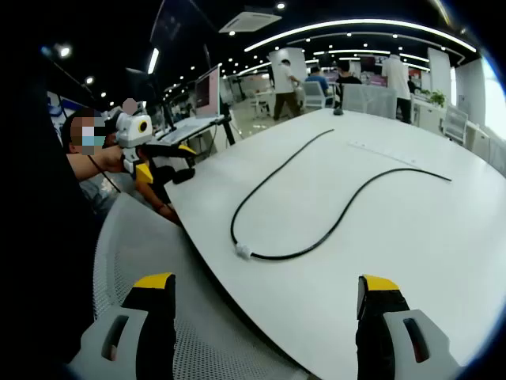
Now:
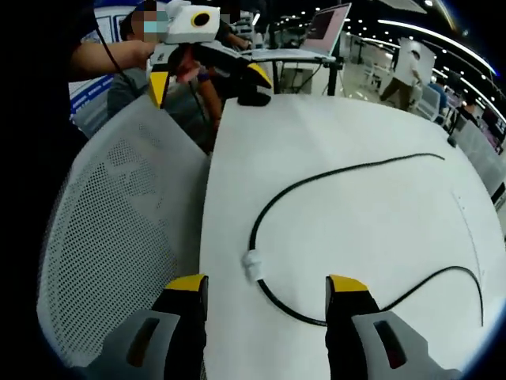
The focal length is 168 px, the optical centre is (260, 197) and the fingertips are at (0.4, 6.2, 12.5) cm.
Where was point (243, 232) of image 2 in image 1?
[225, 239]
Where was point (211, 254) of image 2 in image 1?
[215, 261]
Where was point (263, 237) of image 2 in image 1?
[239, 236]
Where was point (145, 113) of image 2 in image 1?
[129, 205]
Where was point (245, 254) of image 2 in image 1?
[235, 248]
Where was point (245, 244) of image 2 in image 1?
[231, 243]
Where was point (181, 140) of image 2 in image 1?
[157, 218]
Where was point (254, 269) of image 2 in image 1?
[244, 250]
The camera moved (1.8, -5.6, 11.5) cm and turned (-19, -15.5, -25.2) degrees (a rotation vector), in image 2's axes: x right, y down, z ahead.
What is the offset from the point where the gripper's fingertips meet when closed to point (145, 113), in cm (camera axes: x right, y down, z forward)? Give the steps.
Match in image 1: (129, 205)
Lens distortion: too large to triangulate
Estimated depth ≈ 18.5 cm
Right of the camera ≈ -17.3 cm
Down from the camera ≈ -12.6 cm
Offset = (right, down, depth) − fingertips = (-17.3, -12.6, 18.5) − (0.4, 6.2, 12.5) = (-17.7, -18.8, 6.0) cm
Would closing now pinch that exact spot? no
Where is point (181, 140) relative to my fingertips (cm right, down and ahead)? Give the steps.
Match in image 1: (157, 218)
Lens distortion: too large to triangulate
Estimated depth ≈ 25.7 cm
Right of the camera ≈ -13.8 cm
Down from the camera ≈ -9.8 cm
Offset = (right, down, depth) − fingertips = (-13.8, -9.8, 25.7) − (0.4, 6.2, 12.5) = (-14.2, -16.0, 13.2) cm
Would closing now pinch that exact spot? no
